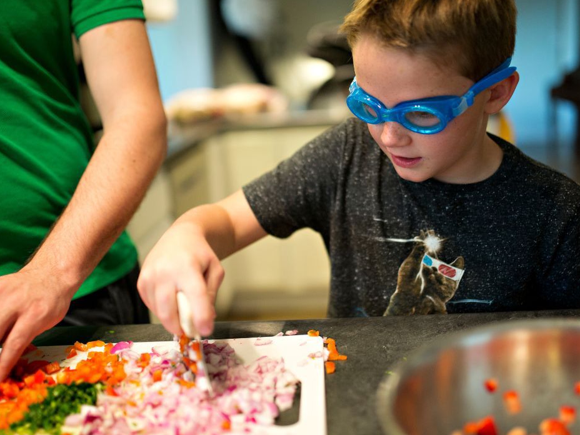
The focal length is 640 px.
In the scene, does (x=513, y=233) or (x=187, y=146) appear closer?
(x=513, y=233)

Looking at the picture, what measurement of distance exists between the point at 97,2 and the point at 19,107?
0.73 ft

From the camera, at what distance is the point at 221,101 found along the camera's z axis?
12.0 feet

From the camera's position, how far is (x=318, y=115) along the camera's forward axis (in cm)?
328

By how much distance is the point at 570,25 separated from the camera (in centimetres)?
836

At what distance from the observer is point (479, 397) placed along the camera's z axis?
66cm

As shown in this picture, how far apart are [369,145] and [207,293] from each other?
20.4 inches

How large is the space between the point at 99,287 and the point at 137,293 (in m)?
0.14

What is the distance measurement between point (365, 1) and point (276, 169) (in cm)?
37

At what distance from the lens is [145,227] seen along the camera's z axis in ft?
7.75

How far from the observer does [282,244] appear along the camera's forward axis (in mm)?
3280

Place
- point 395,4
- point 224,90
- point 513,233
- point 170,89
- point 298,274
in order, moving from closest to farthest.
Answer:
point 395,4 → point 513,233 → point 298,274 → point 224,90 → point 170,89

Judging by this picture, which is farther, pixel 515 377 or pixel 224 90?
pixel 224 90

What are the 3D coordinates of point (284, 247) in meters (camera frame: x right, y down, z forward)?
(-0.03, 0.16, 3.29)

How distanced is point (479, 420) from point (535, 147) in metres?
7.94

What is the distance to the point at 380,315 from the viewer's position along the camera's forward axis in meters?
1.13

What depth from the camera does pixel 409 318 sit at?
3.00 ft

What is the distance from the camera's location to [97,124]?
2.47m

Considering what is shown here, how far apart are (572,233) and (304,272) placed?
7.68 ft

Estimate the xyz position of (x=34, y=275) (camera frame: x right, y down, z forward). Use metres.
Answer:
(-0.34, 0.08, 0.87)

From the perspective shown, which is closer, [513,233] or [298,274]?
[513,233]

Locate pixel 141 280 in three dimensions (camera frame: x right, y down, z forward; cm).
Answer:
(-18, 8, 80)

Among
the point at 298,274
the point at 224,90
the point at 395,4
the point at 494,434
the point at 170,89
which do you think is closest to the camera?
the point at 494,434
